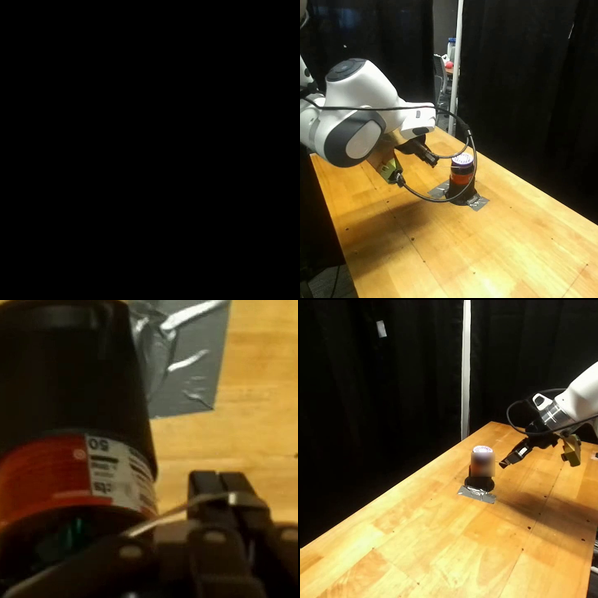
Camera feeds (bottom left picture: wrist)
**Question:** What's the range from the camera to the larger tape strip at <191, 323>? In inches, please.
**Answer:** 11.4 in

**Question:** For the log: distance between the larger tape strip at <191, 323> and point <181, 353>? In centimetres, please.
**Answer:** 2.1 cm

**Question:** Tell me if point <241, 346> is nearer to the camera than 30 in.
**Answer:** yes

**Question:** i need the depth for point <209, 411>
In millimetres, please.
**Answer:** 356 mm

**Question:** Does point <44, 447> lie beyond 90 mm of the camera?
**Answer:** yes

